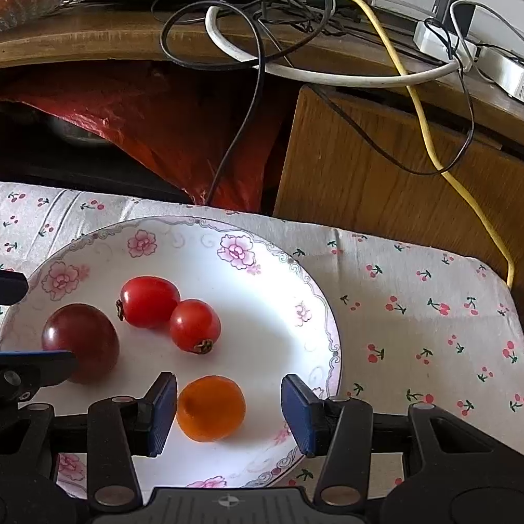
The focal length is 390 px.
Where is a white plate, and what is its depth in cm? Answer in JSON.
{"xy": [276, 315], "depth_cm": 22.7}
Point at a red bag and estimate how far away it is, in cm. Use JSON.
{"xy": [175, 118], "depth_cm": 35.5}
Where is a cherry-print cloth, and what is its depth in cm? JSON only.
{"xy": [429, 327], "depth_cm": 23.8}
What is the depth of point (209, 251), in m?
0.250
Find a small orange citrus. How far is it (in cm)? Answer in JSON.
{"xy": [212, 404], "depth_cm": 16.8}
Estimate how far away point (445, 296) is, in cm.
25.3
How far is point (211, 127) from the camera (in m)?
0.391
